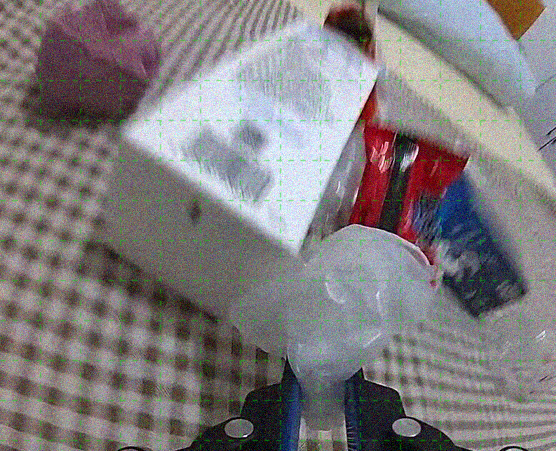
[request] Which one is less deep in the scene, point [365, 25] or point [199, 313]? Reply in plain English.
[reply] That's point [199, 313].
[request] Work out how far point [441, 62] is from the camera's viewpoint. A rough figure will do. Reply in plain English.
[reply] About 97 cm.
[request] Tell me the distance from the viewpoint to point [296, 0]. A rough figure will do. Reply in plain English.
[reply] Looks like 56 cm.
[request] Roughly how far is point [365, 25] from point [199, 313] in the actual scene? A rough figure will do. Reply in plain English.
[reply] Approximately 23 cm.
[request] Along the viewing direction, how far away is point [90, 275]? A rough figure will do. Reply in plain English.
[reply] I'd estimate 14 cm.
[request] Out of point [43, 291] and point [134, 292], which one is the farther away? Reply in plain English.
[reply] Point [134, 292], it's more distant.
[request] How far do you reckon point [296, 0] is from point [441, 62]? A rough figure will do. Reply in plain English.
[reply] Looks like 64 cm.
